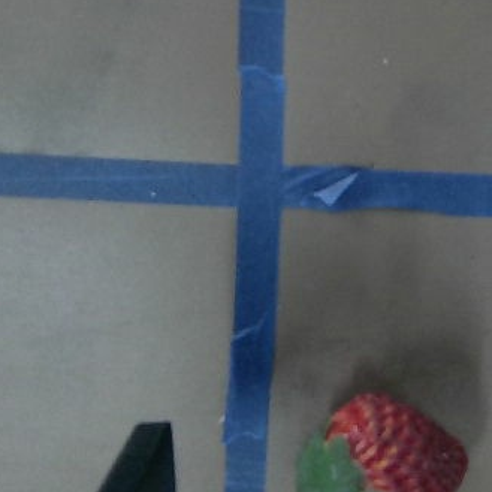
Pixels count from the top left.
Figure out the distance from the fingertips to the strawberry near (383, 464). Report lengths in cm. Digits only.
1.4
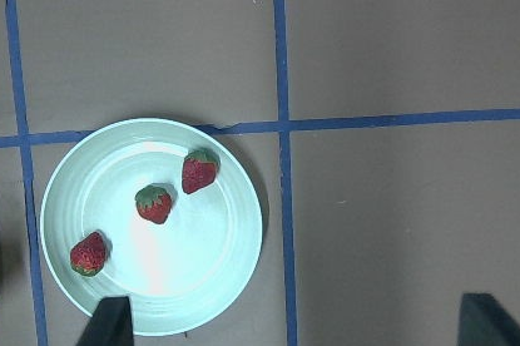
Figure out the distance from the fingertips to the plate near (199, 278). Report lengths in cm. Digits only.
39.6
